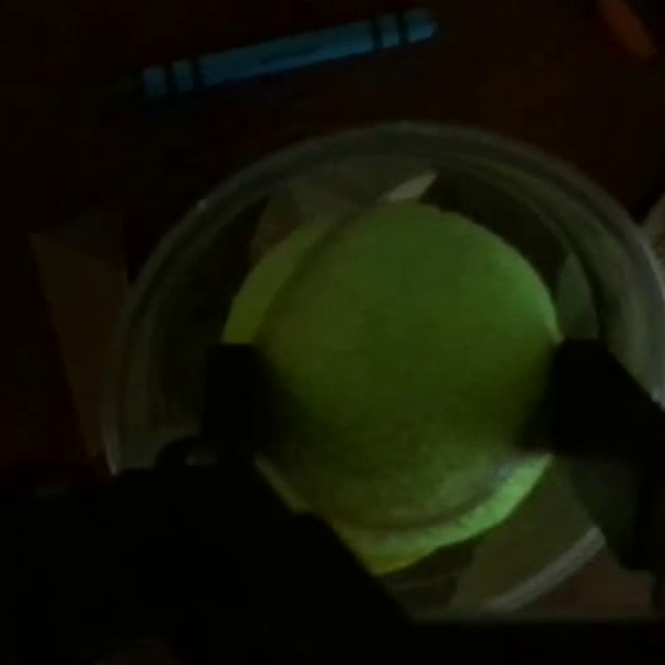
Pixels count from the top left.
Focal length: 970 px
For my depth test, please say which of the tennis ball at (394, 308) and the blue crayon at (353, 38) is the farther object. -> The blue crayon is further.
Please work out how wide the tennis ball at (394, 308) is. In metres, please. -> Roughly 0.048 m.
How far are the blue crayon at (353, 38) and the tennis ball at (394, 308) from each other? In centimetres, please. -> Roughly 10.9 cm.
